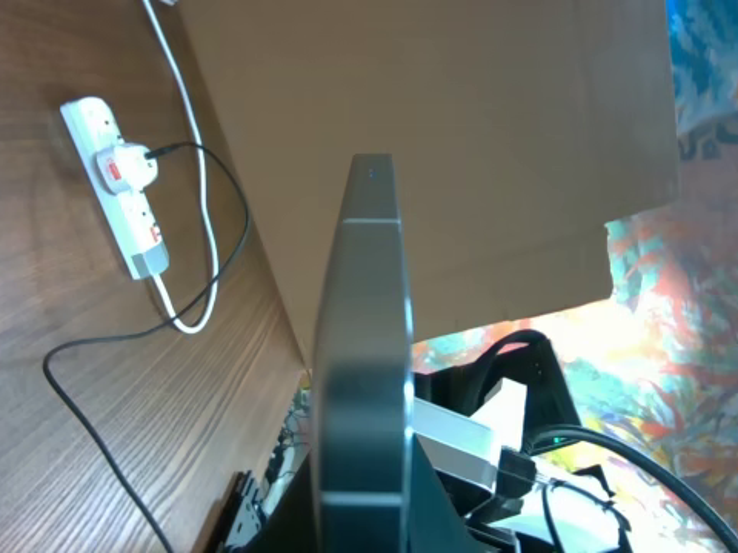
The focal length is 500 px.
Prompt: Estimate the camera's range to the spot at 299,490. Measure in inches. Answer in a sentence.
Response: In camera coordinates, the spot at 299,490 has a depth of 2.7 inches.

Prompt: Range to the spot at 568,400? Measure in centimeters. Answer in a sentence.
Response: The estimated depth of the spot at 568,400 from the camera is 26.1 centimeters.

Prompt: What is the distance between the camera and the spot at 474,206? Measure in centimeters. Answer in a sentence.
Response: The distance between the lens and the spot at 474,206 is 93.5 centimeters.

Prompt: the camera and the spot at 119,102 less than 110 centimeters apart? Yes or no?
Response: Yes

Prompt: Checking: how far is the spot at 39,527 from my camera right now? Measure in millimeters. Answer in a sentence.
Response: The spot at 39,527 lies at roughly 388 millimeters from the camera.

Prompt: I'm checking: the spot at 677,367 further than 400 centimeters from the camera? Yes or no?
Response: No

